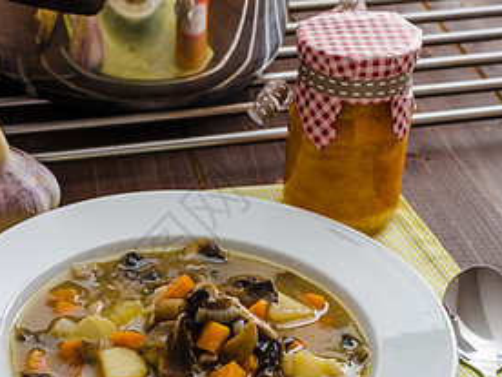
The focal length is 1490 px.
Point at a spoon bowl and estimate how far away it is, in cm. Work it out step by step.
Location: (484, 317)
Endpoints: (473, 268), (497, 370)
Apparent size = √((497 − 473)² + (370 − 268)²) = 105 px
True size ≈ 4.9 cm
Depth = focal length × true size ÷ apparent size = 1490 × 4.9 ÷ 105 = 69.5 cm
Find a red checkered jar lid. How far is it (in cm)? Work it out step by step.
Location: (355, 68)
Endpoints: (297, 108), (413, 26)
Apparent size = √((413 − 297)² + (108 − 26)²) = 142 px
True size ≈ 7.0 cm
Depth = focal length × true size ÷ apparent size = 1490 × 7.0 ÷ 142 = 73.5 cm
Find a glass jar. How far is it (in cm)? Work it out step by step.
Location: (351, 115)
Endpoints: (339, 221), (362, 11)
Apparent size = √((362 − 339)² + (221 − 11)²) = 211 px
True size ≈ 10.5 cm
Depth = focal length × true size ÷ apparent size = 1490 × 10.5 ÷ 211 = 74.1 cm
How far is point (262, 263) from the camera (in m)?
0.726
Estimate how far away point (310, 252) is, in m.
0.719
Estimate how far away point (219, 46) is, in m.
0.806
